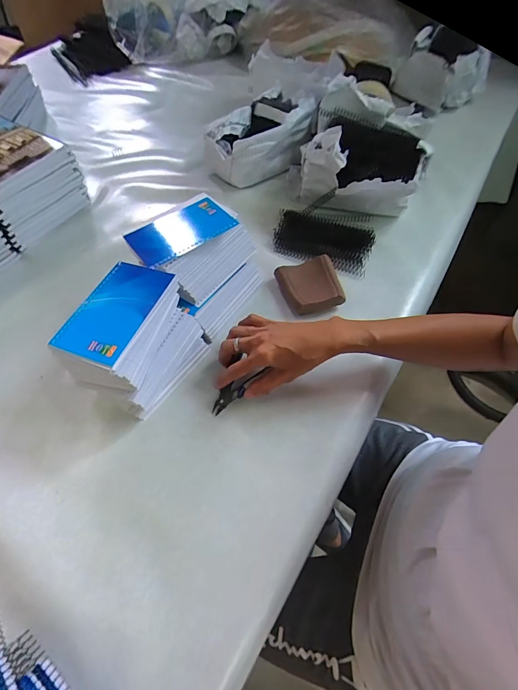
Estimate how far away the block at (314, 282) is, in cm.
53.8
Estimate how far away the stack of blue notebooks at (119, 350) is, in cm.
43.1
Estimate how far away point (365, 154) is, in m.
0.547
